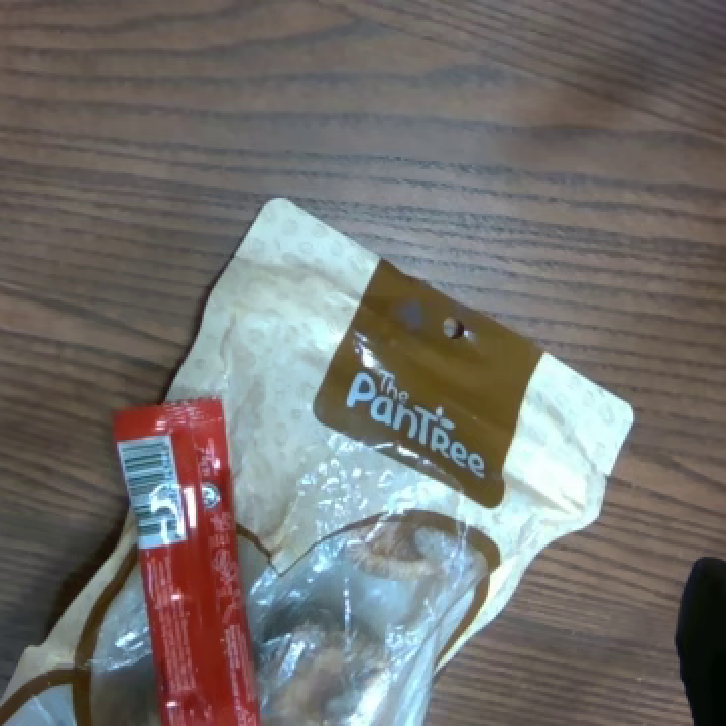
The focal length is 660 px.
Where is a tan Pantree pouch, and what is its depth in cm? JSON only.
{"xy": [428, 440], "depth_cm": 20.7}
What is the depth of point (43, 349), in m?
0.215
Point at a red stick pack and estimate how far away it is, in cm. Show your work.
Pixel: (172, 444)
Endpoints: (143, 573), (237, 561)
Size in pixels = sqrt((237 - 143)**2 + (573 - 561)**2) = 95 px
True size ~ 2.8 cm
Depth = focal length * true size / size in pixels = 660 * 2.8 / 95 = 19.5 cm
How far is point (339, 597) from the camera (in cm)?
20.9
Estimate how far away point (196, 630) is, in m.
0.192
